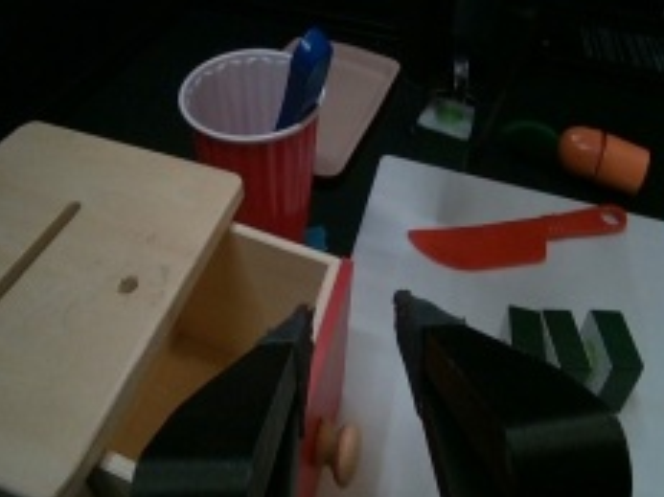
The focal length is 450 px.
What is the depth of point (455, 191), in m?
0.427
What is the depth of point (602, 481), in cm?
7.1
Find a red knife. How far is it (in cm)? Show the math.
Position in the image: (521, 239)
Endpoints: (517, 222), (522, 262)
Span in pixels = √((522 - 517)² + (262 - 222)²) = 40 px
Real span ≈ 3.3 cm
Depth = focal length × real span / span in pixels = 450 × 3.3 / 40 = 37.1 cm
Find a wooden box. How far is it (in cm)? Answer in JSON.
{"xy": [116, 280], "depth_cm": 20.2}
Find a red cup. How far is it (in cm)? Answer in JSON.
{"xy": [231, 101], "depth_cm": 34.8}
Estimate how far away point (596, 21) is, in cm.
72.0
